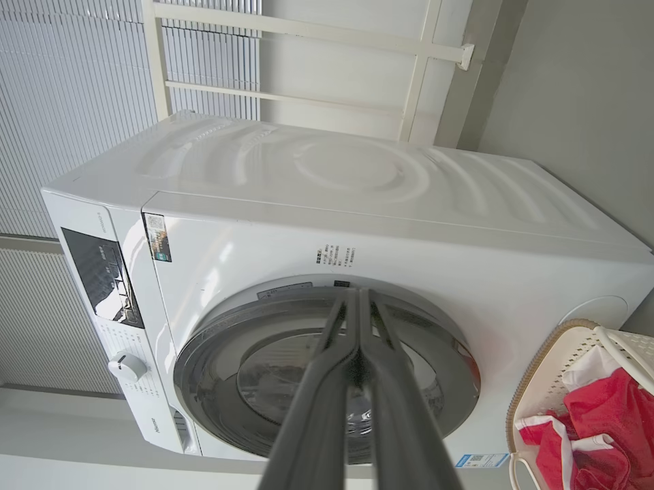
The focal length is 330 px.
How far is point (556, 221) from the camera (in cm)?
52.3
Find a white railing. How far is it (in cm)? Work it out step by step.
Pixel: (419, 48)
Endpoints: (150, 70), (425, 70)
Apparent size = 425 - 150 = 275 px
Real size ~ 90.4 cm
Distance from the camera = focal length * real size / apparent size = 330 * 90.4 / 275 = 108.5 cm
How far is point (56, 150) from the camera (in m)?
1.397
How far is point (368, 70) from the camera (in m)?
1.234
